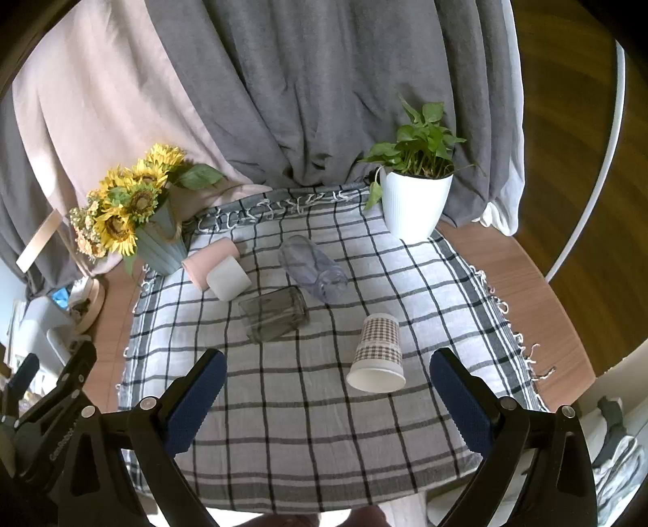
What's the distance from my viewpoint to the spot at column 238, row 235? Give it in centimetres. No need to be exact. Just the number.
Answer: 56
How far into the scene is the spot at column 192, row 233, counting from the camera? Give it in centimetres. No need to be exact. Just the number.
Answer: 57
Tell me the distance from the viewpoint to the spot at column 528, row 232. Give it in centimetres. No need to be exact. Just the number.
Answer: 43
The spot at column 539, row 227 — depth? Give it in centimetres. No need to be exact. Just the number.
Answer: 39
